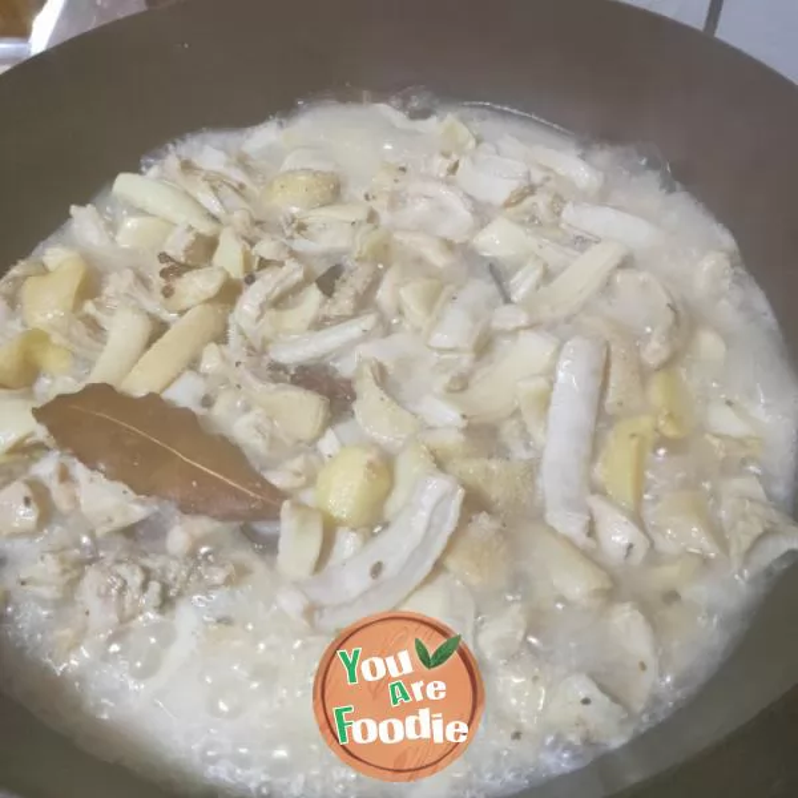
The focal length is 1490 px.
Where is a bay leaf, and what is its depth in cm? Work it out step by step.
Position in the image: (158, 452)
Edge pixels: (44, 404), (278, 508)
Size in the image = sqrt((278 - 44)^2 + (508 - 404)^2) = 256 px
Actual size ≈ 6.5 cm
Depth = focal length * actual size / size in the image = 1490 * 6.5 / 256 = 37.8 cm
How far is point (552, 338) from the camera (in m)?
0.403
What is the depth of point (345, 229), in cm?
43.7
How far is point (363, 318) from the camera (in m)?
0.408
